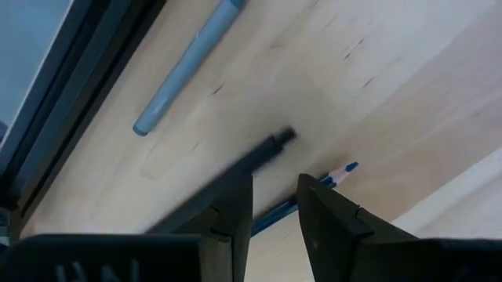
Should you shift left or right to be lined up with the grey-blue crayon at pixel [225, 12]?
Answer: left
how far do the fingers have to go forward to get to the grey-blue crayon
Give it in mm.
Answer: 19
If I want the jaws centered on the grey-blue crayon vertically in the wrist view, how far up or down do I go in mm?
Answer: 70 up
